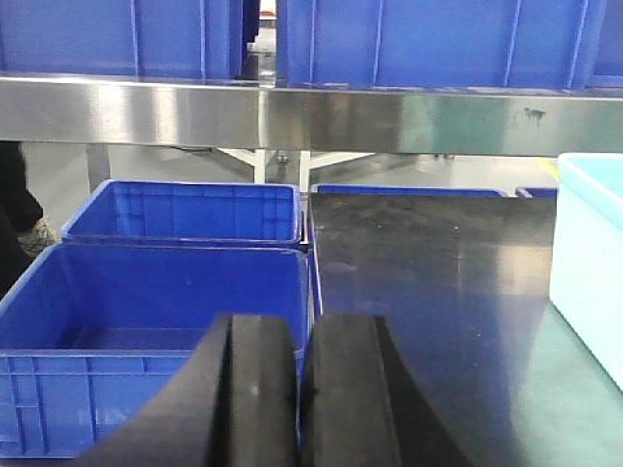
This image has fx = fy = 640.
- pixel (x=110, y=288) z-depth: 1025 mm
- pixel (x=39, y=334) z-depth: 916 mm
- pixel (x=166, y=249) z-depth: 1011 mm
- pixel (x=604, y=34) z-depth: 752 mm
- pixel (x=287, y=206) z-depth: 1219 mm
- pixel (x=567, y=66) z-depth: 664 mm
